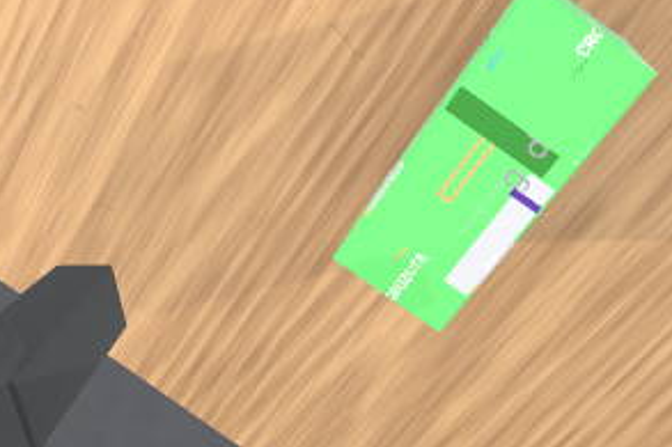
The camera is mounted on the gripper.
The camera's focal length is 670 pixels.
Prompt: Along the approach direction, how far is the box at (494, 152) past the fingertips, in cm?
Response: Still 3.9 cm.

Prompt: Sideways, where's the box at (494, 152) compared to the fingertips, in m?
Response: I'd say 0.011 m right.

